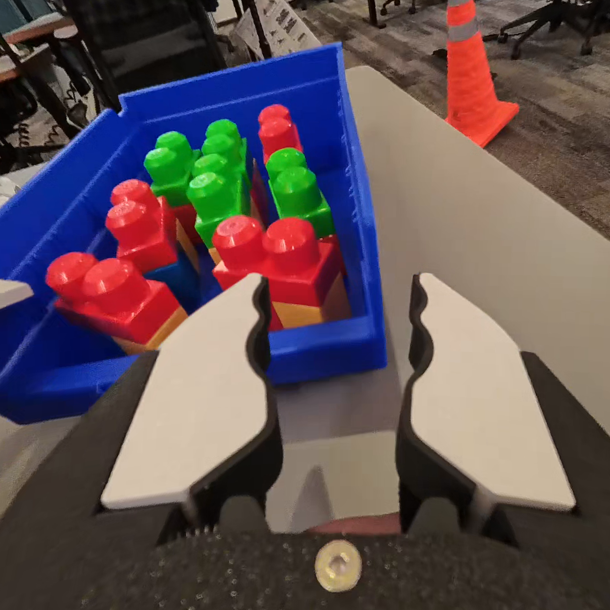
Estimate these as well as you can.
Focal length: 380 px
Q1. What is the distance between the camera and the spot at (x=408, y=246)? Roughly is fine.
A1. 28cm

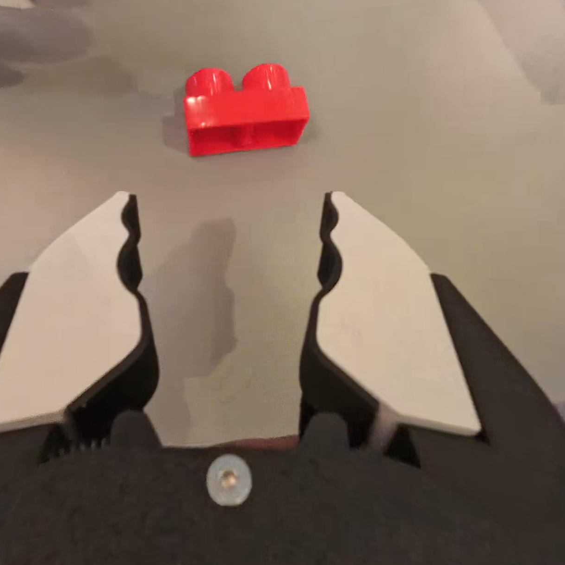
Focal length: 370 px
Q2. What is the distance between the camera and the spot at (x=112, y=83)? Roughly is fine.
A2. 19cm

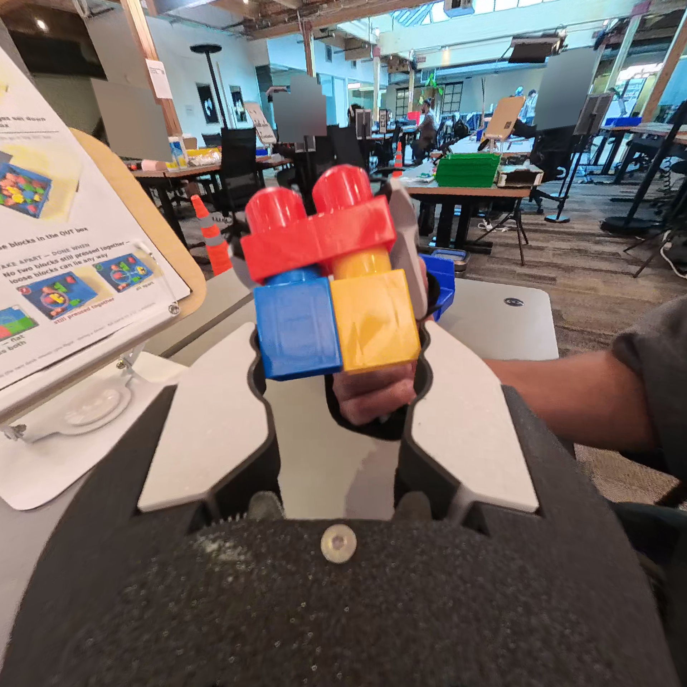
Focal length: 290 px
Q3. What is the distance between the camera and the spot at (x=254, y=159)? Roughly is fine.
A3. 280cm

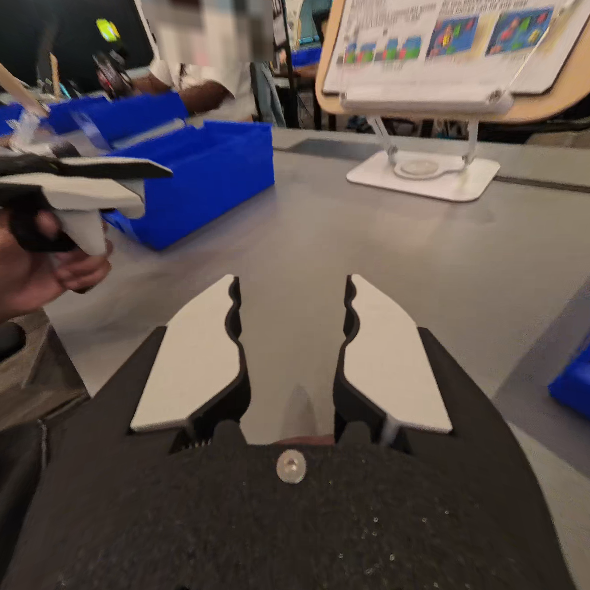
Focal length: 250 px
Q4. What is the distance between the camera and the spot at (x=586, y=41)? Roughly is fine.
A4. 23cm

